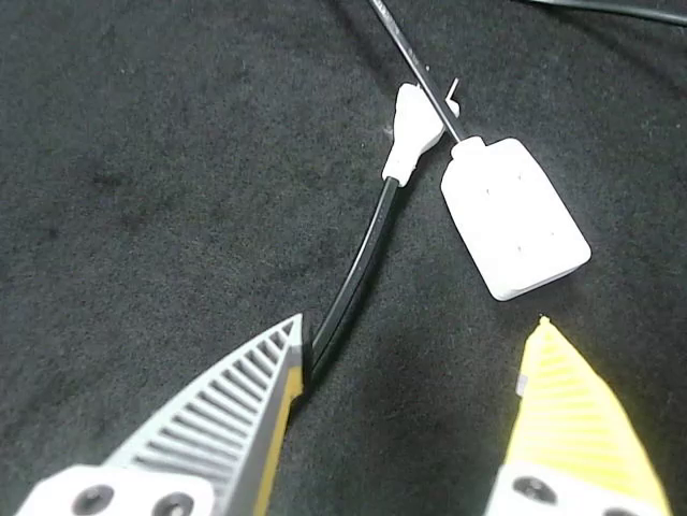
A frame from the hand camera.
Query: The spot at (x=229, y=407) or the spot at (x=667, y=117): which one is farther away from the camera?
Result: spot at (x=667, y=117)
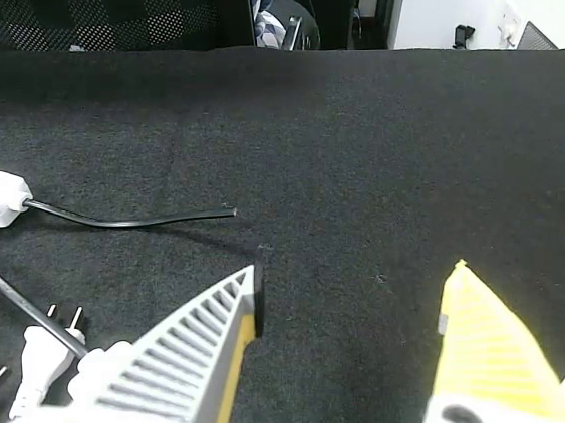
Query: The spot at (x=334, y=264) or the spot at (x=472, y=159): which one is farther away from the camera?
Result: spot at (x=472, y=159)
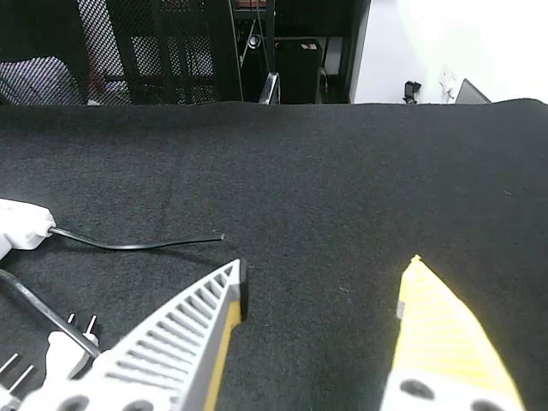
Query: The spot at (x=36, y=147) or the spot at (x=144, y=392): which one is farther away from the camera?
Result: spot at (x=36, y=147)
